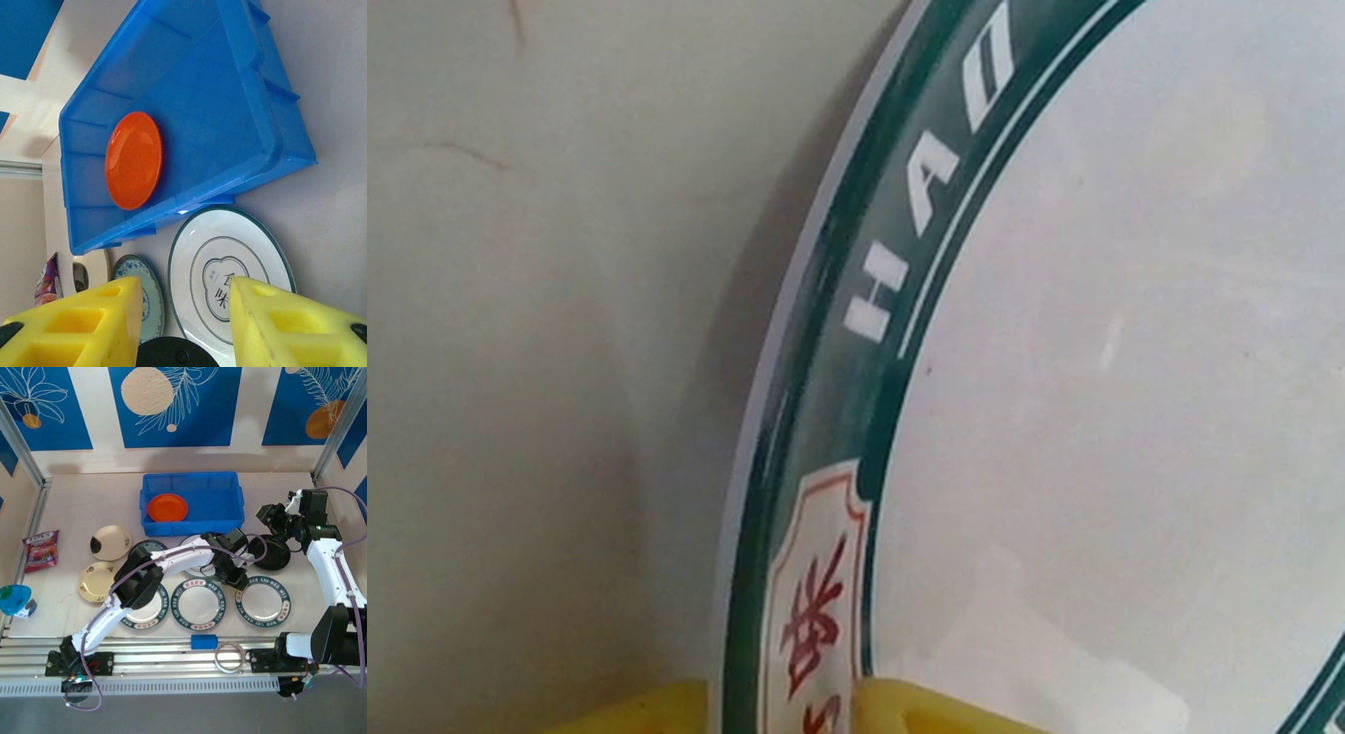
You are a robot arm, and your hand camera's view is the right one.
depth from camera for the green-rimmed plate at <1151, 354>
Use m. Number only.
0.124
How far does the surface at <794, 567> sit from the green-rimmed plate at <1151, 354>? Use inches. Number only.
2.6
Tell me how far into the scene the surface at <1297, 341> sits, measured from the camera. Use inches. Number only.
5.9
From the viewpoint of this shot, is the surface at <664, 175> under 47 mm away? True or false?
false
